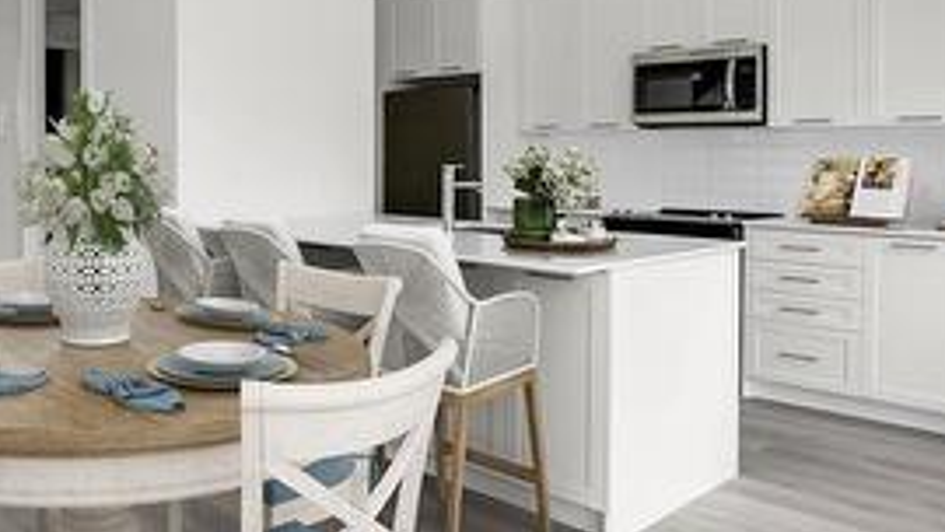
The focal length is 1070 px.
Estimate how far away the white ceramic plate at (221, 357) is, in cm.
185.5
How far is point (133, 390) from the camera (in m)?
1.682
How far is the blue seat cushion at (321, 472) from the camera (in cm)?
220.3
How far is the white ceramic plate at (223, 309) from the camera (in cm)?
240.0
